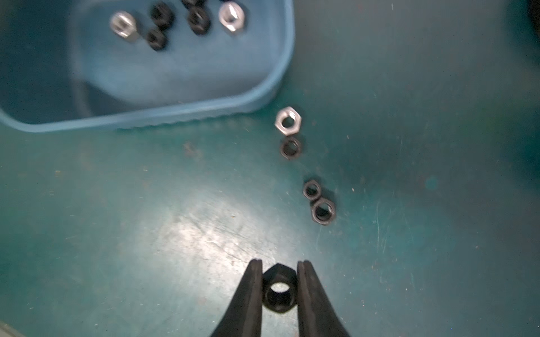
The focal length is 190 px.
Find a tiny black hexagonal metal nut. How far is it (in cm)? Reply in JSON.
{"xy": [323, 213], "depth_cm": 19.7}
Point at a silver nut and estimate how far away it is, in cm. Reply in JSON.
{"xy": [287, 113], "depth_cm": 19.3}
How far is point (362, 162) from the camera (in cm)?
19.7
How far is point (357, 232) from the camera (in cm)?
19.6
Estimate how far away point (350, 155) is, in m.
0.198
